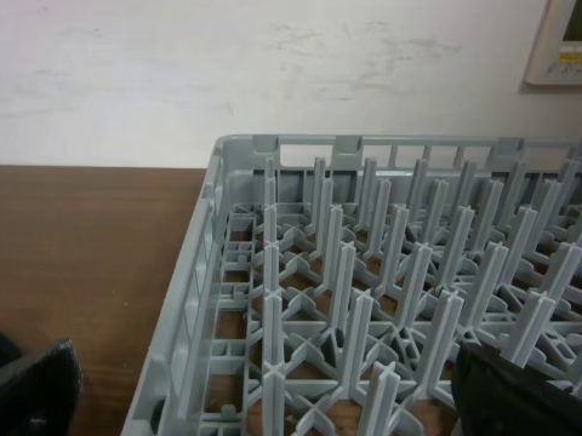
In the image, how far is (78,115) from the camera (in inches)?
22.89

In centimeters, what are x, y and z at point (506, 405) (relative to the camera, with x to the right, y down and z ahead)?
(4.1, 3.6, 7.8)

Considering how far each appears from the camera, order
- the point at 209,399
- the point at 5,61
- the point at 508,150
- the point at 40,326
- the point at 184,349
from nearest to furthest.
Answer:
the point at 184,349, the point at 209,399, the point at 40,326, the point at 508,150, the point at 5,61

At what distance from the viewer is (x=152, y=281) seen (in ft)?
1.257

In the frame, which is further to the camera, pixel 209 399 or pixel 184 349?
pixel 209 399

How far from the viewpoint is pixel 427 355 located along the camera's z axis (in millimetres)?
262

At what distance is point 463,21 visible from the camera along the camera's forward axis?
1.773ft

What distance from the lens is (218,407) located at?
26.2 centimetres

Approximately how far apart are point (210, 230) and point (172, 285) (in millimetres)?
101

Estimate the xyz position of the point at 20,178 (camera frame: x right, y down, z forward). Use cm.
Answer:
(-41.9, -6.1, 57.7)

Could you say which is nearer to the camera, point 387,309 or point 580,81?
point 387,309

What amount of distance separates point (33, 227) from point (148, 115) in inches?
9.10

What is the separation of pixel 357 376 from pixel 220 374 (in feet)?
0.321

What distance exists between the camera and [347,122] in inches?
23.72

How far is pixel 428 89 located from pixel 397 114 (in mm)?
55

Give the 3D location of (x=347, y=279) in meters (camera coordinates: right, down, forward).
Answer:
(0.040, 0.044, 0.290)

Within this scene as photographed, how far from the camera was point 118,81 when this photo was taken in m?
0.561

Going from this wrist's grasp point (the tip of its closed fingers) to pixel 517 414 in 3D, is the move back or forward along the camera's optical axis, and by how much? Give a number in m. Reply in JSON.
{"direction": "back", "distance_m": 0.020}

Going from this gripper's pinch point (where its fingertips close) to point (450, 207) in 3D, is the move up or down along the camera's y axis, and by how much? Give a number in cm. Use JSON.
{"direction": "up", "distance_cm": 4.7}

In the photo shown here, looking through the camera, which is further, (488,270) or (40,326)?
(40,326)

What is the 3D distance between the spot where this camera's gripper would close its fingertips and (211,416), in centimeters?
17.9

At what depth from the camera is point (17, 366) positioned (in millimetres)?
72

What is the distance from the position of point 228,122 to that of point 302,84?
124 mm

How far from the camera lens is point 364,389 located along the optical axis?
10.69 inches

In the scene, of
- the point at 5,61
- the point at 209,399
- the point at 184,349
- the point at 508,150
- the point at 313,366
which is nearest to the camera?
the point at 184,349

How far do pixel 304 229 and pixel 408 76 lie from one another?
0.291 metres

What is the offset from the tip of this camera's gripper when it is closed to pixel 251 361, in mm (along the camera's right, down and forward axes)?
(-22, 69, 188)
